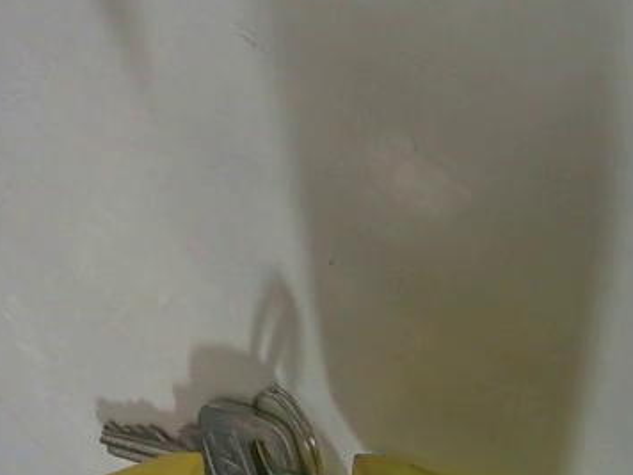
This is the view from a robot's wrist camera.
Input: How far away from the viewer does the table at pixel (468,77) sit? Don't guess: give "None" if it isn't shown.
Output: 7.2 cm
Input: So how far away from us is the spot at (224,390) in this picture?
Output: 11.1 cm
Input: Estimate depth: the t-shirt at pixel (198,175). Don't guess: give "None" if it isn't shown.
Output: None
